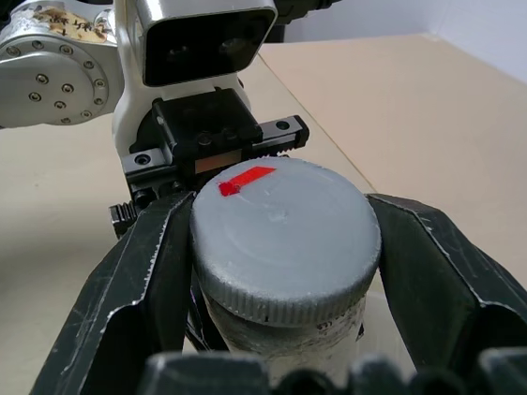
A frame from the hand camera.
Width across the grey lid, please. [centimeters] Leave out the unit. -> 4.4
